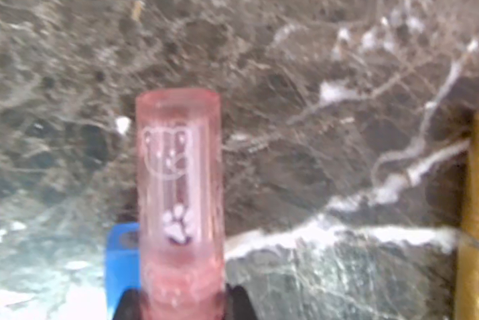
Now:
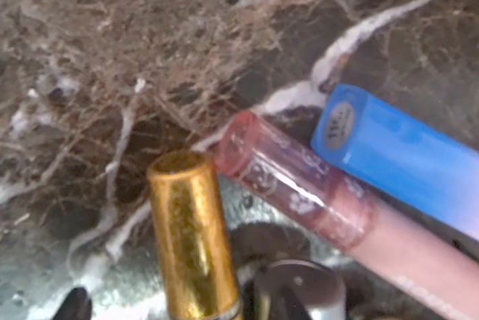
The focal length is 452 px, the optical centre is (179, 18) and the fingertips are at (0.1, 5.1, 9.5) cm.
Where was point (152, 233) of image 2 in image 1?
[460, 170]
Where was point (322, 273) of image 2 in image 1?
out of view
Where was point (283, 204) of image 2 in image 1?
out of view
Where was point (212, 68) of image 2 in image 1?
out of view
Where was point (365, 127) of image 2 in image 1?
out of view
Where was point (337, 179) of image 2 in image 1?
out of view
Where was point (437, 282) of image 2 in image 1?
out of view
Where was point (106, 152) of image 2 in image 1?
[430, 91]
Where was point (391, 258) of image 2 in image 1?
out of view
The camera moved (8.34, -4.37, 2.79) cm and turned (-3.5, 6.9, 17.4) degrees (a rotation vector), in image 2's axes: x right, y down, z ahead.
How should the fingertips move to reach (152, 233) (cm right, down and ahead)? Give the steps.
In image 1: (460, 170)
Lens distortion: small
With the camera's turn undone = (460, 170) rotated by (3.5, -6.9, -17.4) degrees = (412, 56)
Shift in x = 412 − 152 = 260 px
Pixels from centre = 412 − 179 = 233 px
Depth = (focal length × move right − pixels from centre × move ahead) / shift = (452 × 8.34 − 233 × 2.79) / 260 = (3769.68 − 650.07) / 260 = 3119.61 / 260 = 12.0 cm
Right of the camera ≈ -0.7 cm
Down from the camera ≈ 5.3 cm
From the fingertips = (right, down, depth) − fingertips = (-0.7, 5.3, 12.0) − (0.1, 5.1, 9.5) = (-0.8, 0.2, 2.5) cm
If I closed now, would that point be between the fingertips? no
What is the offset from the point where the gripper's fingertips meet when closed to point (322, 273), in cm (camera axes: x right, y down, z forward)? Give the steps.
In image 1: out of view, so can't triangulate
Depth by eye ≈ 12.4 cm
Right of the camera ≈ 3.9 cm
Down from the camera ≈ 6.5 cm
From the fingertips = (right, down, depth) − fingertips = (3.9, 6.5, 12.4) − (0.1, 5.1, 9.5) = (3.8, 1.4, 2.9) cm
If I closed now, would that point be between the fingertips? no
